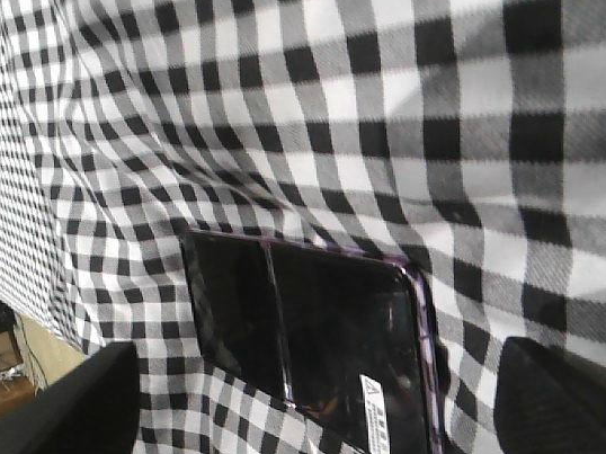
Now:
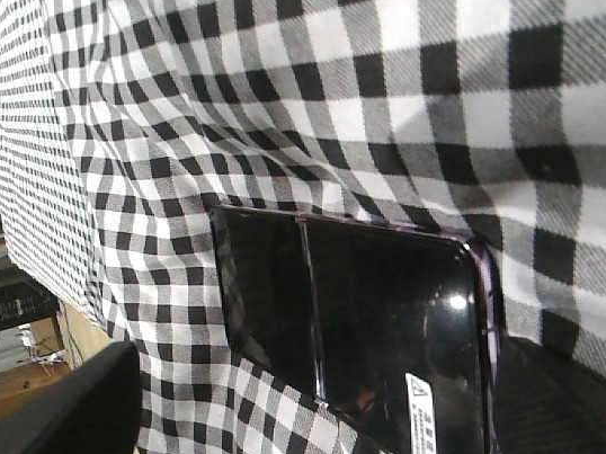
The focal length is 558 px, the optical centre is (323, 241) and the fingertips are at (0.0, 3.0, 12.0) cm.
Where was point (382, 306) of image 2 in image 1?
[339, 320]
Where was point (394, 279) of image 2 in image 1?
[348, 298]
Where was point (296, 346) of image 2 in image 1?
[264, 353]
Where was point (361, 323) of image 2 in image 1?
[321, 333]
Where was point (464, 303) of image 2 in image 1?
[404, 315]
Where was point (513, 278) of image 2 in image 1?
[440, 295]
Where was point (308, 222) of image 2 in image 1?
[271, 246]
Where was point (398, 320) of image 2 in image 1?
[352, 331]
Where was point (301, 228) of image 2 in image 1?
[265, 251]
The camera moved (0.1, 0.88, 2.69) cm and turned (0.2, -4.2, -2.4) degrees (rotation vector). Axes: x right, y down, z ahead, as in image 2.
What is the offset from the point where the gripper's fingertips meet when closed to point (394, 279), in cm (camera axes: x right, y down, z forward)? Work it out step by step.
Same point in image 1: (348, 298)
Lens distortion: small
Without the rotation = (348, 298) rotated by (-0.2, 4.2, 2.4) degrees = (387, 302)
Parallax in y = 302 − 279 = 23 px
Pixels from centre = 302 − 241 = 61 px
Depth = (focal length × move down − pixels from centre × move ahead) / parallax = (558 × 0.88 − 61 × 2.69) / 23 = (491.04 − 164.09) / 23 = 326.95 / 23 = 14.2 cm
Right of the camera = (x − centre x) × depth / focal length = (394 − 323) × 14.2 / 558 = 1.8 cm
Down from the camera = (y − centre y) × depth / focal length = (279 − 241) × 14.2 / 558 = 1.0 cm
Offset = (right, down, depth) − fingertips = (1.8, 1.0, 14.2) − (0.0, 3.0, 12.0) = (1.8, -2.0, 2.2) cm
Would the fingertips close on that exact spot? no
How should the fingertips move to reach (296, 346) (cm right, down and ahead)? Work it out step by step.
Same point in image 1: (264, 353)
Lens distortion: small
Without the rotation = (264, 353) rotated by (-0.2, 4.2, 2.4) degrees = (300, 353)
Parallax in y = 353 − 346 = 7 px, too small to triangulate
Depth by eye ≈ 21.2 cm
Right of the camera = (x − centre x) × depth / focal length = (296 − 323) × 21.2 / 558 = -1.0 cm
Down from the camera = (y − centre y) × depth / focal length = (346 − 241) × 21.2 / 558 = 4.0 cm
Offset = (right, down, depth) − fingertips = (-1.0, 4.0, 21.2) − (0.0, 3.0, 12.0) = (-1.0, 1.0, 9.2) cm
Would the fingertips close on that exact spot? no
